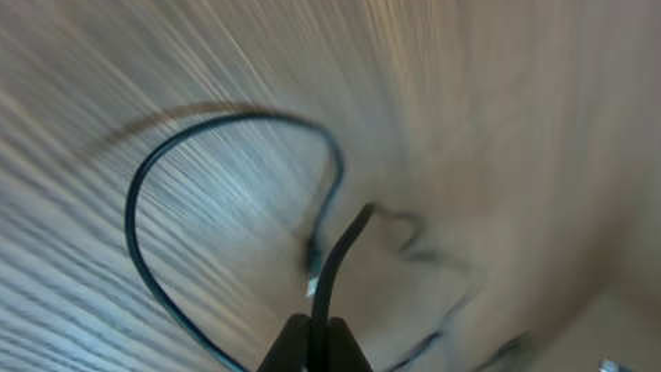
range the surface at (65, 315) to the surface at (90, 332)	1.8 centimeters
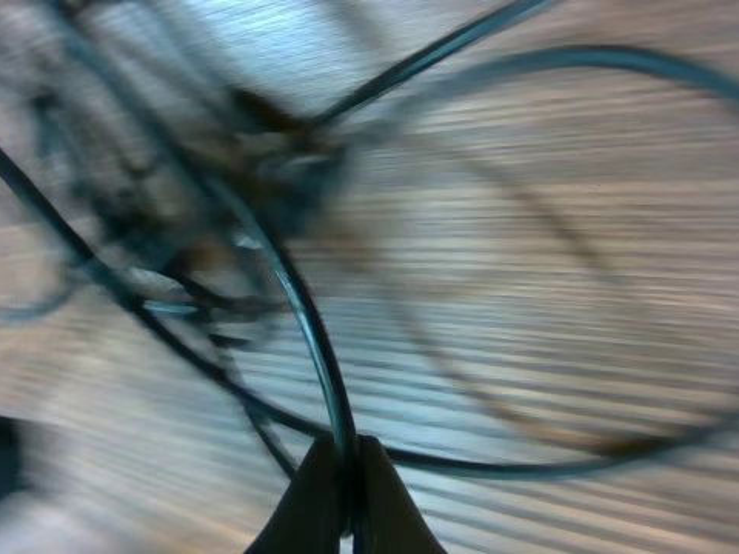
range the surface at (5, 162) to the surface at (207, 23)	12.7 centimeters
